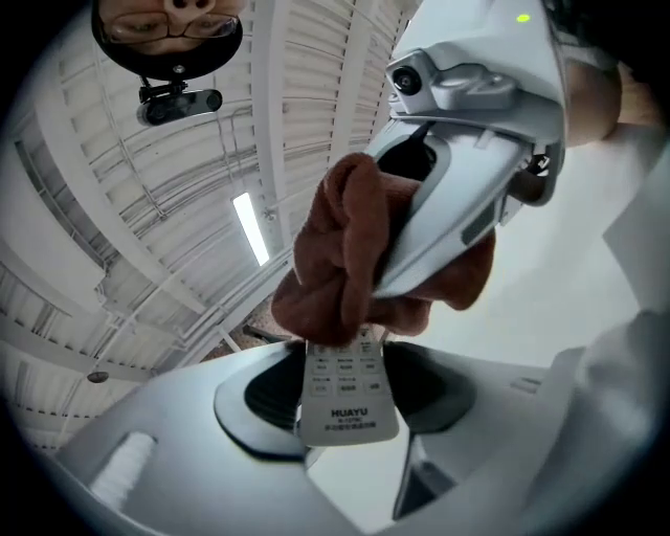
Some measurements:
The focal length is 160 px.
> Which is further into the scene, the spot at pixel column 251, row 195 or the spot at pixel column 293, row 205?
the spot at pixel column 293, row 205
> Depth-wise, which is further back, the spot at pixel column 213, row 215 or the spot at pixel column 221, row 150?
the spot at pixel column 213, row 215
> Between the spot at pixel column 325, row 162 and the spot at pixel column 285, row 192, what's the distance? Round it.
4 ft
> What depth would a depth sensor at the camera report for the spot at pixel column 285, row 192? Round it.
7 ft
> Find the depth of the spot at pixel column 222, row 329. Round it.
7 ft
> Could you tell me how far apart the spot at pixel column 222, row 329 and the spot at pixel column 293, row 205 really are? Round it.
9 ft
